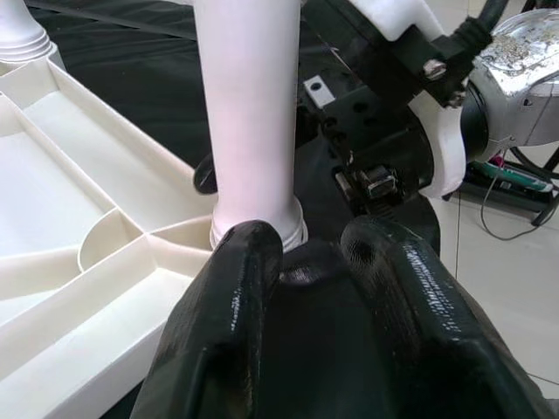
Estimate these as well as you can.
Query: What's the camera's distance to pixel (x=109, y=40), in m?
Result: Somewhere near 0.474 m.
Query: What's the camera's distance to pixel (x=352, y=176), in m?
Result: Somewhere near 0.159 m.
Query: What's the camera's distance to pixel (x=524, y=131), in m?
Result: Somewhere near 0.170 m.
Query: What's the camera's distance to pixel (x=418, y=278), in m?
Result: Somewhere near 0.063 m.
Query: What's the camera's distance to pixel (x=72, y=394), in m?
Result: Somewhere near 0.155 m.
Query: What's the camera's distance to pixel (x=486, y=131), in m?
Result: Somewhere near 0.169 m.
